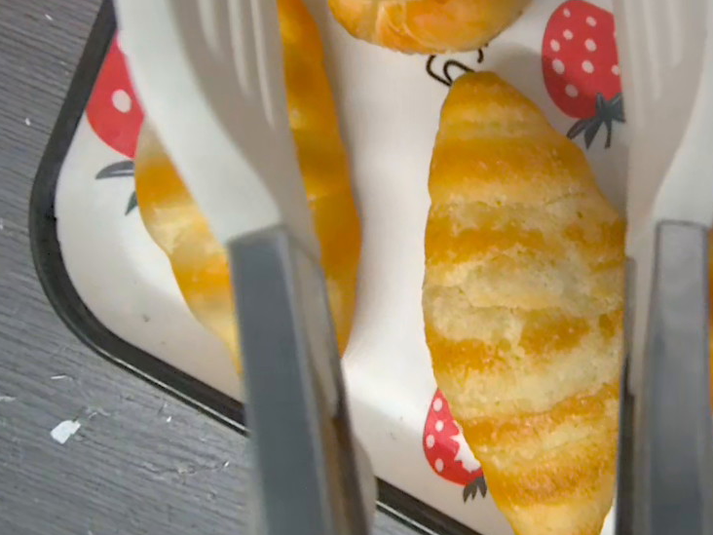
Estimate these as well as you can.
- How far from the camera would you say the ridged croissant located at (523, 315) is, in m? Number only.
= 0.169
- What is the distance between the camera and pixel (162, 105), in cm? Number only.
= 7.1
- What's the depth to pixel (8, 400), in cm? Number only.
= 27.9
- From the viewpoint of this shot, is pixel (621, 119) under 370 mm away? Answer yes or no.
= yes
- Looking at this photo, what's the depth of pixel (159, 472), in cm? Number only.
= 26.6
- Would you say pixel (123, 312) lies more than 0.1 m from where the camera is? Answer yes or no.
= yes
